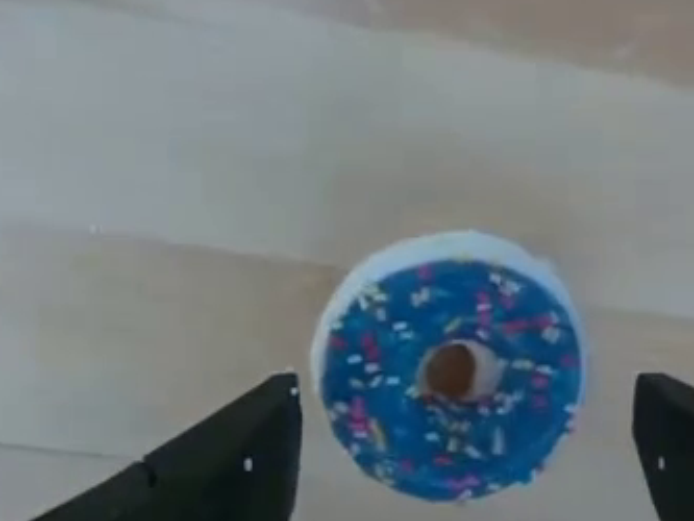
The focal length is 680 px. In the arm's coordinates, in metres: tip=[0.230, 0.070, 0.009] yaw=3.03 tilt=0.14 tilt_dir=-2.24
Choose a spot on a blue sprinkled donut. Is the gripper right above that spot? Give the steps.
Blue sprinkled donut: at (440, 447)
Where the gripper would land: (467, 391)
Error right in the picture: about -0.005 m
Error up in the picture: about -0.010 m
Picture right, in the arm's axes = (cos(yaw), sin(yaw)) = (cos(3.03), sin(3.03)) = (-0.994, 0.111)
Picture up, in the arm's axes = (-sin(yaw), cos(yaw)) = (-0.111, -0.994)
Move = error right * picture right + error up * picture up = -0.005 * (-0.994, 0.111) + (-0.010) * (-0.111, -0.994) = (0.006, 0.009) m
Target = tip + move = (0.230, 0.070) + (0.006, 0.009) = (0.236, 0.079) m
Distance to move = sqrt(0.006^2 + 0.009^2) = 0.011 m
Lined up (within 0.02 m)? 0.011 < 0.02, so yes
